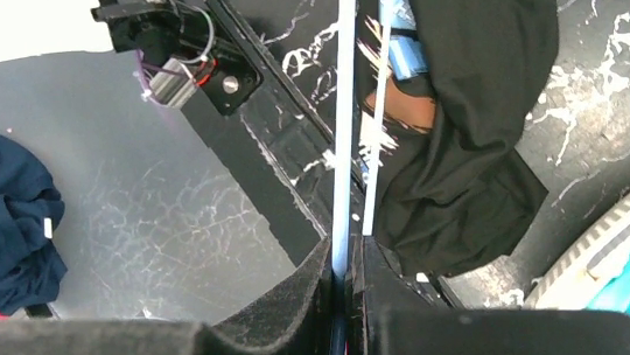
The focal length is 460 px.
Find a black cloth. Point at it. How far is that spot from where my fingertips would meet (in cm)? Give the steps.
Where the fingertips would meet: at (345, 243), depth: about 14.9 cm
Black cloth: at (32, 269), depth: about 62.0 cm
Forward = object depth - fingertip depth = 62.0 - 14.9 = 47.1 cm
Right of the fingertips: about -45.5 cm
Down from the fingertips: about 9.0 cm
Total distance = sqrt(forward^2 + right^2 + down^2) = sqrt(47.1^2 + (-45.5)^2 + 9.0^2) = 66.1 cm
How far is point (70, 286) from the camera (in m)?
0.66
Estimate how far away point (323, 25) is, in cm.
49.5
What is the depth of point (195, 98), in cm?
55.7
